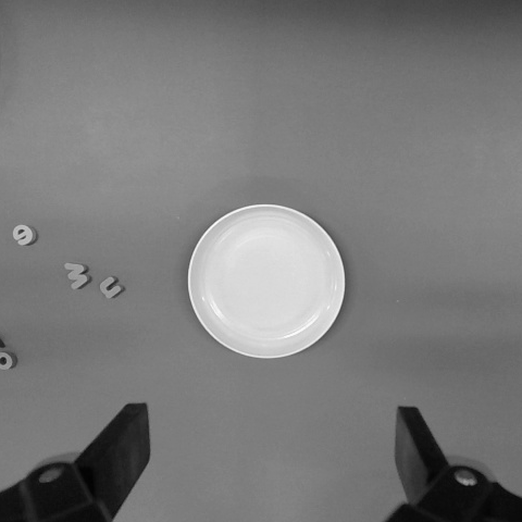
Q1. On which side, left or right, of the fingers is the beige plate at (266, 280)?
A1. Left

